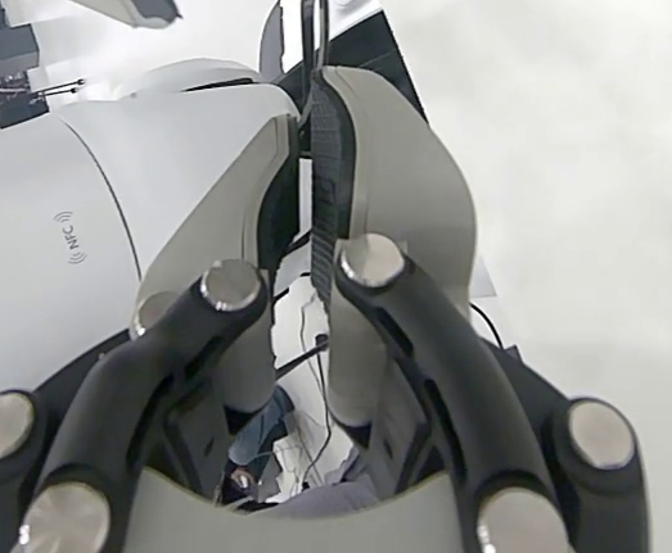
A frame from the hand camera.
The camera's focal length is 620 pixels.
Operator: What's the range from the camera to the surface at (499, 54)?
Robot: Estimated at 27.4cm.
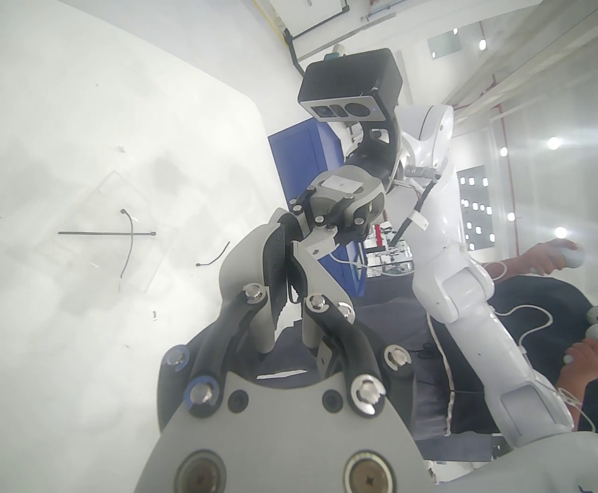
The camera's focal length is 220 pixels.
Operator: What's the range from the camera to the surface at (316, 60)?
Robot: Estimated at 366.0cm.
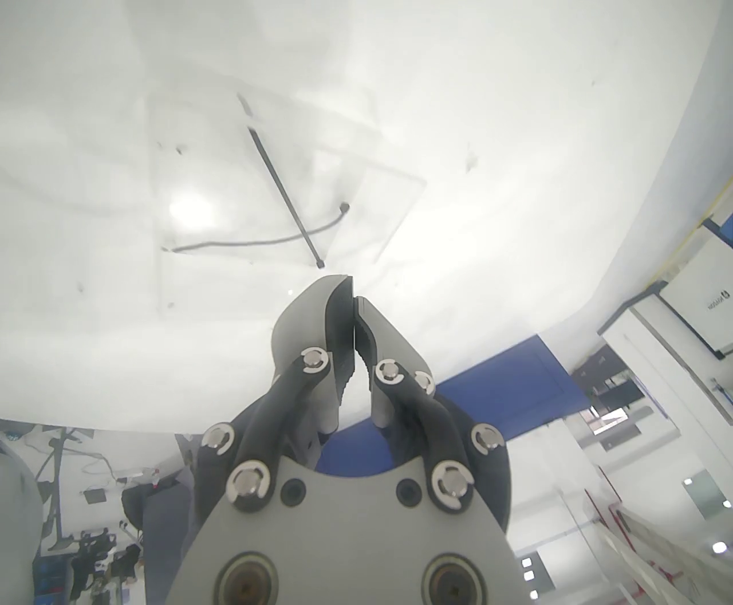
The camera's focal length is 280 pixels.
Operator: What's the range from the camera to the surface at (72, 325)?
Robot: Estimated at 15.6cm.
